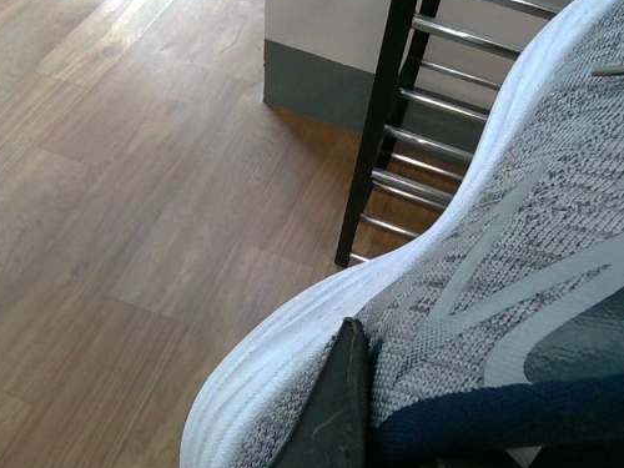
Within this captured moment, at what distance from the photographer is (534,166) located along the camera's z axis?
10.4 centimetres

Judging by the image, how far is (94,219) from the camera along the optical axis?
0.728m

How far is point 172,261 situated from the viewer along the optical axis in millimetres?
703

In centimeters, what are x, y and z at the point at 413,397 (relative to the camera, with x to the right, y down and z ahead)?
(1.4, 2.2, 6.8)

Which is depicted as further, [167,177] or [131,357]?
[167,177]

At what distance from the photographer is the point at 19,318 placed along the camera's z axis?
0.646 metres

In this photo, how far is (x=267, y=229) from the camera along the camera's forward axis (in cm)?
74.1

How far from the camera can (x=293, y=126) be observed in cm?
85.9

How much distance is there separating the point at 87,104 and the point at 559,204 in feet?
2.943

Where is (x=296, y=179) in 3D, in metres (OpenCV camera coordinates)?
(-0.024, -0.087, 0.794)

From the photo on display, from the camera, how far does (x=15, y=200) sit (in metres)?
0.739

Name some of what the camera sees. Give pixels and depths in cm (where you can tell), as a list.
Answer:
- rack (398,86)
- grey knit sneaker (523,236): 8.3 cm

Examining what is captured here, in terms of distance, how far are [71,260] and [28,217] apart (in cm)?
10.2

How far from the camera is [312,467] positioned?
61 mm

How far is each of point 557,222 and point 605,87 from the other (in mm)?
55

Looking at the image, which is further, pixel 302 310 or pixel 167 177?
pixel 167 177

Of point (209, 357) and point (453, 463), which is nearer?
point (453, 463)

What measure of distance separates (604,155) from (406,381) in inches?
2.32
